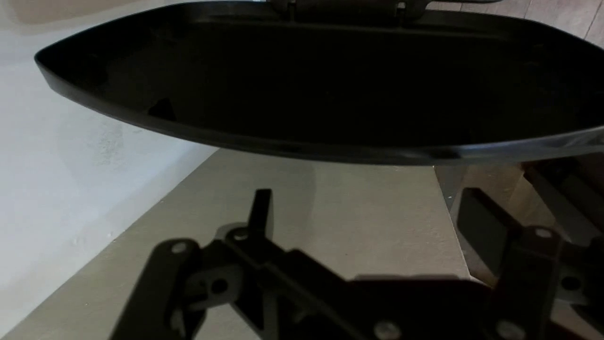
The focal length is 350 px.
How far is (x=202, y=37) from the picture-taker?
39.6 centimetres

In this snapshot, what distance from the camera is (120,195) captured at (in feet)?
1.69

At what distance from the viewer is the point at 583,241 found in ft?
2.46

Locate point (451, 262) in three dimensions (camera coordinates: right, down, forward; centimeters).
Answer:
(22.3, 13.9, 52.2)

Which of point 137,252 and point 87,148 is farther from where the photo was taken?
point 137,252

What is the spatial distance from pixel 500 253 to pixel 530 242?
0.062 feet

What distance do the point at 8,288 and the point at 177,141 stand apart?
1.095 feet

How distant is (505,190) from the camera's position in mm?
1091

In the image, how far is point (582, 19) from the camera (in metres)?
0.85

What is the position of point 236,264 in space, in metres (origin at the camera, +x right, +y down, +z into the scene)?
(-0.021, 0.029, 0.108)

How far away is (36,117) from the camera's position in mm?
362

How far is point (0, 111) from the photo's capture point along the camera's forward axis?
32.6 cm

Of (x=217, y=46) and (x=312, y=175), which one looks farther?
(x=312, y=175)

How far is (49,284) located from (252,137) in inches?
16.04

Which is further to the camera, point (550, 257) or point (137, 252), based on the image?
point (137, 252)

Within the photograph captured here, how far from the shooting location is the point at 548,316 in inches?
2.88

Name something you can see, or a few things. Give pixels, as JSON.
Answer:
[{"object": "lid", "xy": [321, 94]}]

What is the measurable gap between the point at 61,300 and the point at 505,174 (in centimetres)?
113.3
